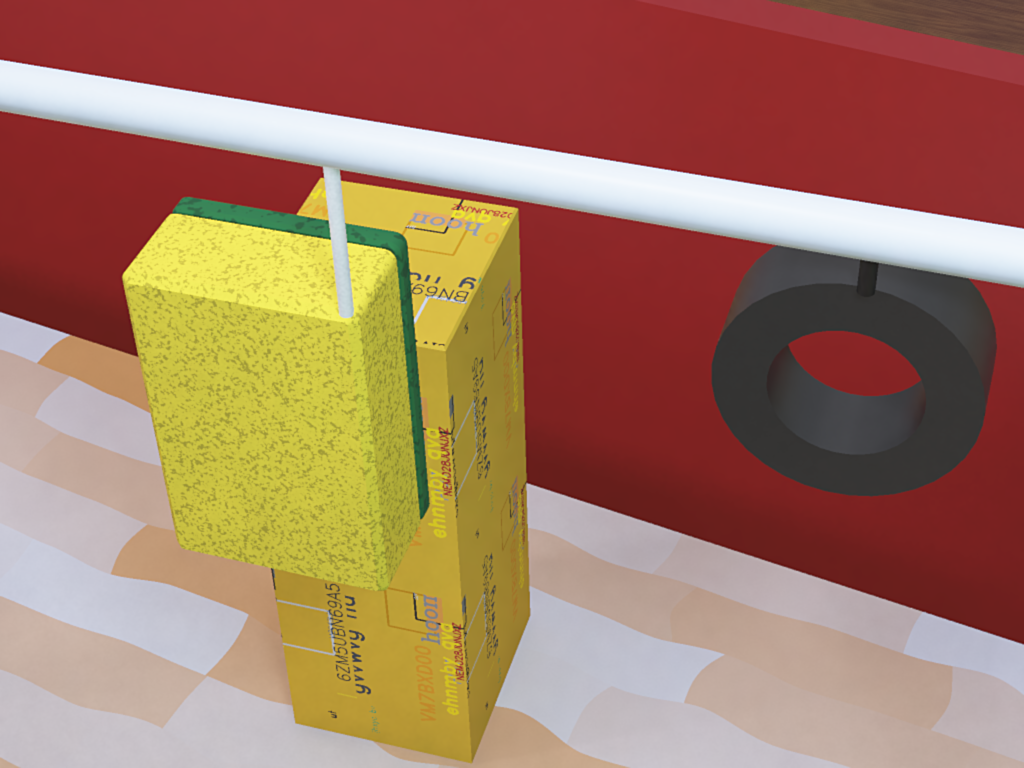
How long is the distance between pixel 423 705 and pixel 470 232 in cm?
17.3

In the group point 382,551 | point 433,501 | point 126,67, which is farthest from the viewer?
point 126,67

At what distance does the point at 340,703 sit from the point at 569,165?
0.35m

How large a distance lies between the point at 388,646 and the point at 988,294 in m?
0.27

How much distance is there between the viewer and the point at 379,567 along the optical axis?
462mm

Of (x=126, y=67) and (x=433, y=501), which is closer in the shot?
(x=433, y=501)

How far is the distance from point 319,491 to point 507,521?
217 mm

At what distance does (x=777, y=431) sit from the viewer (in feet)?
1.29

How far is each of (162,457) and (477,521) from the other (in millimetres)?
178

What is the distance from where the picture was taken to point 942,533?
0.82 meters

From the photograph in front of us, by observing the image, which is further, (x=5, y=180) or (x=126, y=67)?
(x=5, y=180)

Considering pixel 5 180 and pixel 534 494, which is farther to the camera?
pixel 5 180

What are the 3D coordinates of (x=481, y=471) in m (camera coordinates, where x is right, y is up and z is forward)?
(-0.010, -0.028, 0.615)

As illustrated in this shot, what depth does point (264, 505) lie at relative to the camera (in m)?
0.46

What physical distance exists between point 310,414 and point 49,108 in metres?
0.09

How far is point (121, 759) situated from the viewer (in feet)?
2.23

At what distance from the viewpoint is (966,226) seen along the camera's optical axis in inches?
13.72

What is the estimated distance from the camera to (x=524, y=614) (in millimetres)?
715

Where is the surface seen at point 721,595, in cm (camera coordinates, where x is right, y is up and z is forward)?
(8.0, -8.1, 73.2)

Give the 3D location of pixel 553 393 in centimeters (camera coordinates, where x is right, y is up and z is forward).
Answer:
(1.9, -0.4, 87.7)

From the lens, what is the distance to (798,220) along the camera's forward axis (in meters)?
0.35

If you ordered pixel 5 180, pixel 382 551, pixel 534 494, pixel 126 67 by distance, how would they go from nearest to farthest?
pixel 382 551 < pixel 534 494 < pixel 126 67 < pixel 5 180

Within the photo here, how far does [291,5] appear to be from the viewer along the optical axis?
807mm
